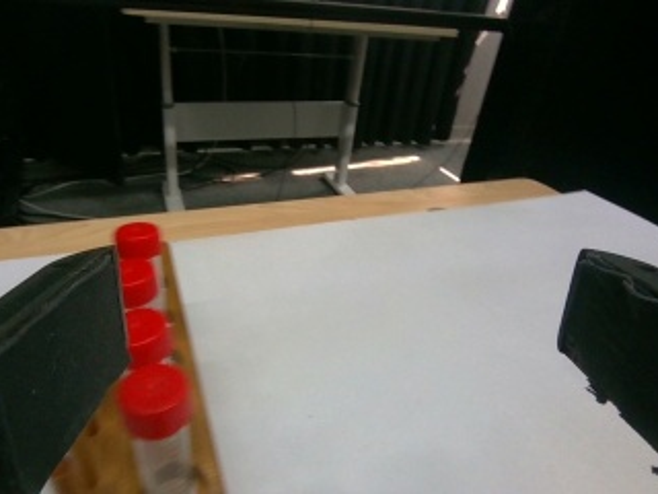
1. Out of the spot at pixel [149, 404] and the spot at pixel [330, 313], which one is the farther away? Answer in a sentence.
It's the spot at pixel [330, 313].
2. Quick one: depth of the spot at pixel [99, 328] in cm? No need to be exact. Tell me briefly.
Somewhere near 8 cm.
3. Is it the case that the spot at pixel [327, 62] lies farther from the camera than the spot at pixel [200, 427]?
yes
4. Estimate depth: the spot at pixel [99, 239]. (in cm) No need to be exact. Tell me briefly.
45 cm or so.
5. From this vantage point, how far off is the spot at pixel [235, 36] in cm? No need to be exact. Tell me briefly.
Depth: 182 cm.
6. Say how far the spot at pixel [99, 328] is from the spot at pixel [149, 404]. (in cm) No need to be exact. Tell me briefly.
Best guess: 6 cm.
